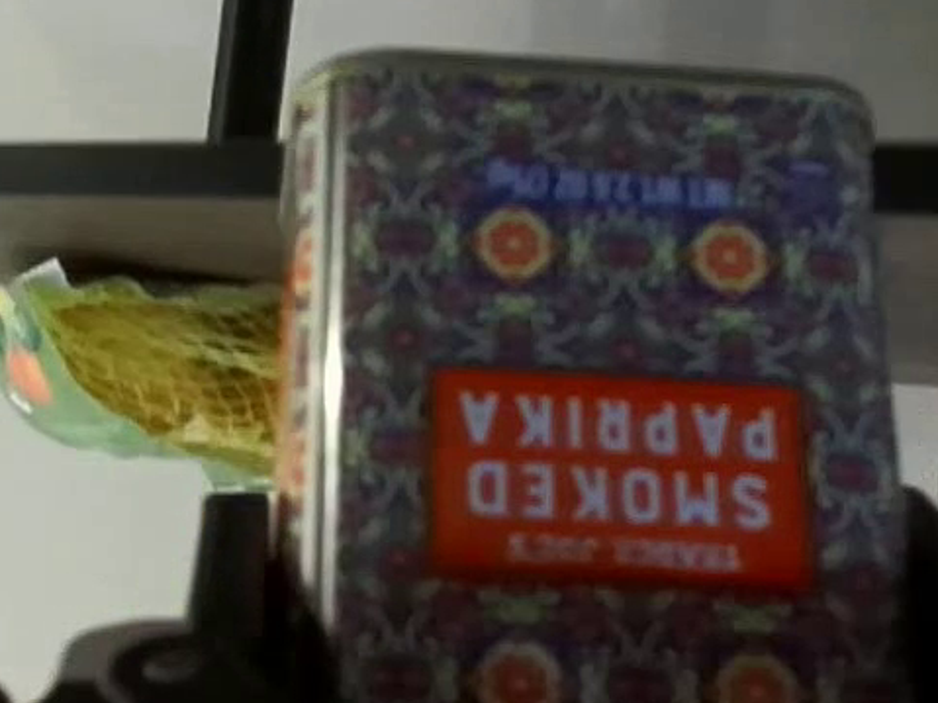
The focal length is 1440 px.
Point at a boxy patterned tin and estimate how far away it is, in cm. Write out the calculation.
Position in the image: (596, 527)
Opposite edges: (283, 402), (892, 422)
Span in the image = sqrt((892 - 283)^2 + (422 - 402)^2) = 609 px
Physical span ≈ 5.9 cm
Distance from the camera = focal length * physical span / span in the image = 1440 * 5.9 / 609 = 14.0 cm
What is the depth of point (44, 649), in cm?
81.7
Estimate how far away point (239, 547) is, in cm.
14.6
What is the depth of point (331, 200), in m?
0.141
